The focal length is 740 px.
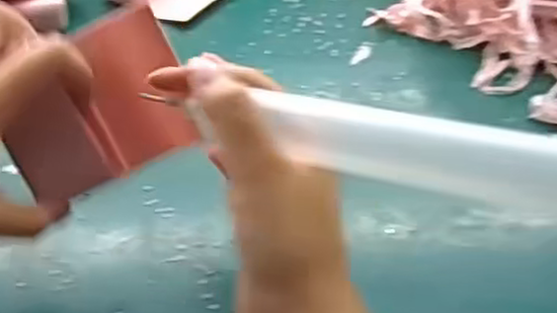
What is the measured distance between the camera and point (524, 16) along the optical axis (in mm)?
516

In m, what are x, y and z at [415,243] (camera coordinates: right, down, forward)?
(0.069, 0.044, 0.406)

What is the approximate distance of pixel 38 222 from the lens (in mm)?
312

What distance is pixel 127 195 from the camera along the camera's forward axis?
41.3 cm

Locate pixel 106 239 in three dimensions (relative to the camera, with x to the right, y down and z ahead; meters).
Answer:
(-0.091, 0.044, 0.385)

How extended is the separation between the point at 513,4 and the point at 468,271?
22.0 cm

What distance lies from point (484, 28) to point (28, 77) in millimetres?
350

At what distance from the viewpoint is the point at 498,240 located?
0.411 m

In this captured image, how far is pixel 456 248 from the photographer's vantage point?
0.404 meters

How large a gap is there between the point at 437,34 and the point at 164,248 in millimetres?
287

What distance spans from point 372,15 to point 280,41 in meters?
0.078

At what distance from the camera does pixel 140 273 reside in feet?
1.219

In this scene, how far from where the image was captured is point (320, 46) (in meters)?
0.546

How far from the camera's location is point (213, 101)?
0.284 metres

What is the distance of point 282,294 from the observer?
0.277 meters

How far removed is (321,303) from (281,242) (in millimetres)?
25

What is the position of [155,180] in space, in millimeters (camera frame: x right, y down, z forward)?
(-71, 14, 426)
